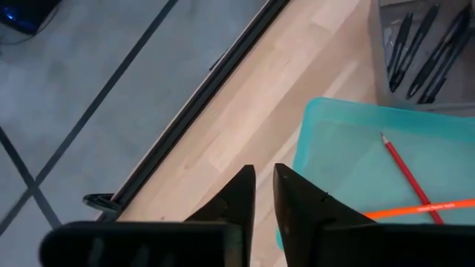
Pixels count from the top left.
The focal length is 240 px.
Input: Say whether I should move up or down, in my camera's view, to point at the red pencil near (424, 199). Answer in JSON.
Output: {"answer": "down"}
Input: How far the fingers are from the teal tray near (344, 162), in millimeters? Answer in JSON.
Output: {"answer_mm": 262}
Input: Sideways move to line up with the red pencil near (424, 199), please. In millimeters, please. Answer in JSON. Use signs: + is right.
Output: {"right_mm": 216}
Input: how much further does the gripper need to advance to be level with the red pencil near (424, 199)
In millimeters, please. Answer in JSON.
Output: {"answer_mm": 152}
